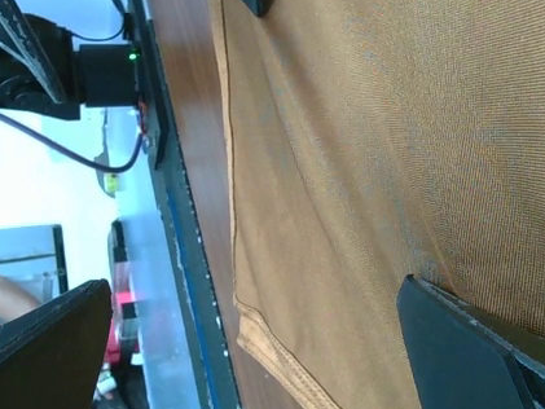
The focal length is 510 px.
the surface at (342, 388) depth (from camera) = 7.9 inches
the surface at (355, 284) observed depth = 7.2 inches
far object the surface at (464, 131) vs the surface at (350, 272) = The surface at (350, 272)
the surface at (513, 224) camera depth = 4.6 inches
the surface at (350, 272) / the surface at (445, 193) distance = 2.3 inches
